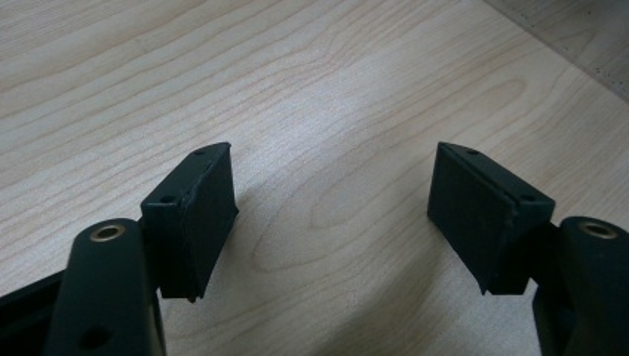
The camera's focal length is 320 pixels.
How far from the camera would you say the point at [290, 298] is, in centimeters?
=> 9.4 cm from the camera.
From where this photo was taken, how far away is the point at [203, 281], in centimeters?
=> Estimated at 7.4 cm.
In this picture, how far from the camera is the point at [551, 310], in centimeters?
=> Around 6.2 cm.
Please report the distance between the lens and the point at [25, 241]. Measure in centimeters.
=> About 9.9 cm from the camera.
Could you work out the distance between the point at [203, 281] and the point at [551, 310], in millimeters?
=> Around 73 mm, point to point.
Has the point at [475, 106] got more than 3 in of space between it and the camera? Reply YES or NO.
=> YES
